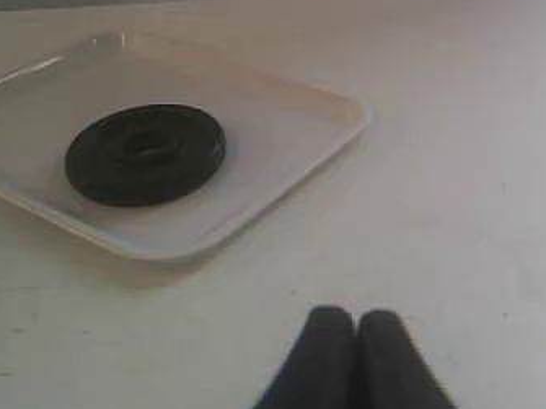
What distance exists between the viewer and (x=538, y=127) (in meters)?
0.487

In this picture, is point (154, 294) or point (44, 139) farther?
point (44, 139)

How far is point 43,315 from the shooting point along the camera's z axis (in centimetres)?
39.9

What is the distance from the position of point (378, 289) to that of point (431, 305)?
2.7 cm

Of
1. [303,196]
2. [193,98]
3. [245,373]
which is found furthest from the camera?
[193,98]

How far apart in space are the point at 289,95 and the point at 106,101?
0.128 m

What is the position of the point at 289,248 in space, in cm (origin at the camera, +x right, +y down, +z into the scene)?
(0.9, 2.3, 41.7)

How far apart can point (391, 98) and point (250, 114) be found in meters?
0.096

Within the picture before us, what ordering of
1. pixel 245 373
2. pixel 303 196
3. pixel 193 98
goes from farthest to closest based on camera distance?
pixel 193 98
pixel 303 196
pixel 245 373

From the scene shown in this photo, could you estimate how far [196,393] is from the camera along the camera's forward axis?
1.136 ft

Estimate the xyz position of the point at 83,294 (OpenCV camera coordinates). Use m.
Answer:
(-0.091, 0.043, 0.408)

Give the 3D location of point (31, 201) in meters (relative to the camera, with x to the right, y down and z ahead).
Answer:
(-0.136, -0.003, 0.475)

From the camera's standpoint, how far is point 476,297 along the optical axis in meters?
0.372

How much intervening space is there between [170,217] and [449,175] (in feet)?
0.522

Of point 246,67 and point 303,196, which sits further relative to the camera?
point 246,67

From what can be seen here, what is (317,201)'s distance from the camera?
0.449 metres

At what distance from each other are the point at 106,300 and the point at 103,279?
0.017 metres

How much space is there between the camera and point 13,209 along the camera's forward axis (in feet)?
1.562

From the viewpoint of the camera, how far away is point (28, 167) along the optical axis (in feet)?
1.676

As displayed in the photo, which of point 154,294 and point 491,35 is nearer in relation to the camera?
point 154,294

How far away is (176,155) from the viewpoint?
0.476 m

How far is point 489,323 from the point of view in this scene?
0.358m

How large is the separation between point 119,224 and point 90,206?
0.027 metres
